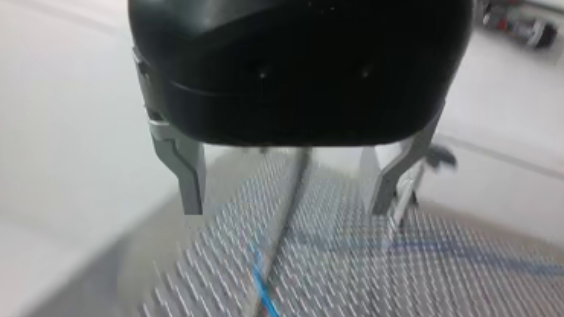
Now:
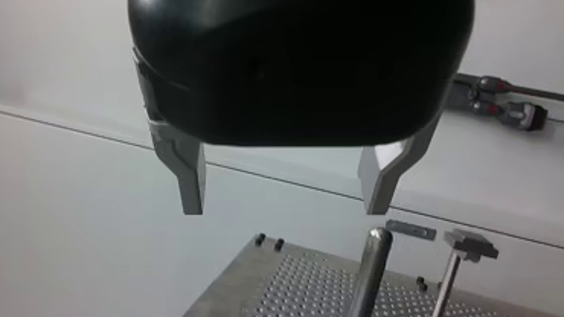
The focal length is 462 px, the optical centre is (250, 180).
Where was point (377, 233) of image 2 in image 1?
hidden
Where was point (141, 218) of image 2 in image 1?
[141, 117]
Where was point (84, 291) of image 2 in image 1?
[87, 183]
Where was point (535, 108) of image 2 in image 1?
[545, 27]
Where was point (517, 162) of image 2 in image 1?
[519, 82]
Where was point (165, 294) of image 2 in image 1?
[163, 191]
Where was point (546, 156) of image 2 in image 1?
[549, 77]
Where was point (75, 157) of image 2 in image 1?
[76, 51]
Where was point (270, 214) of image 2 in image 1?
hidden
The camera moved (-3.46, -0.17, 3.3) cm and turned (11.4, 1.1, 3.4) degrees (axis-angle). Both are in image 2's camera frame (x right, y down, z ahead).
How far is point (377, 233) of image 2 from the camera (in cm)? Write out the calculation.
Match in image 1: hidden, so can't triangulate
Depth: about 22.3 cm
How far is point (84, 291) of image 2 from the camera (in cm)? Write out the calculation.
Match in image 1: (87, 183)
Lens distortion: small
With the camera's turn undone = (87, 183) rotated by (-11.4, -1.1, -3.4) degrees = (76, 287)
Parallax in x = 76 - 84 = -8 px, too small to triangulate
Depth: about 135.6 cm
